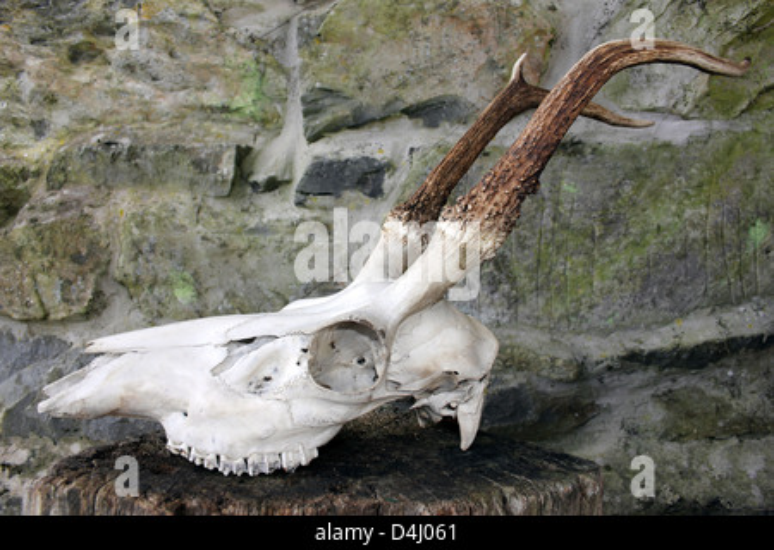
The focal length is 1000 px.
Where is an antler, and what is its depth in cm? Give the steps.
Position in the image: (554, 126)
Edge pixels: (441, 219), (681, 43)
Apparent size = √((681 − 441)² + (219 − 43)²) = 298 px
Real size ≈ 12.7 cm
Depth = focal length × real size / apparent size = 1000 × 12.7 / 298 = 42.6 cm
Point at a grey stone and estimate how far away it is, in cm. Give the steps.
Position in the image: (343, 177)
Edge pixels: (298, 184), (386, 172)
Apparent size = √((386 − 298)² + (184 − 172)²) = 89 px
Real size ≈ 5.3 cm
Depth = focal length × real size / apparent size = 1000 × 5.3 / 89 = 59.6 cm
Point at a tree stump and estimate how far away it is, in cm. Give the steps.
Position in the image: (336, 480)
Edge pixels: (31, 490), (599, 475)
Apparent size = √((599 − 31)² + (490 − 475)²) = 568 px
Real size ≈ 23.7 cm
Depth = focal length × real size / apparent size = 1000 × 23.7 / 568 = 41.7 cm
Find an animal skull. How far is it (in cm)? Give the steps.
Position in the image: (353, 325)
Edge pixels: (167, 444), (730, 62)
Apparent size = √((730 − 167)² + (444 − 62)²) = 680 px
Real size ≈ 29.3 cm
Depth = focal length × real size / apparent size = 1000 × 29.3 / 680 = 43.1 cm
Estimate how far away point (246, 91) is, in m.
0.614
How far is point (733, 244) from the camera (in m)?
0.569
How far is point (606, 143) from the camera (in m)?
0.585
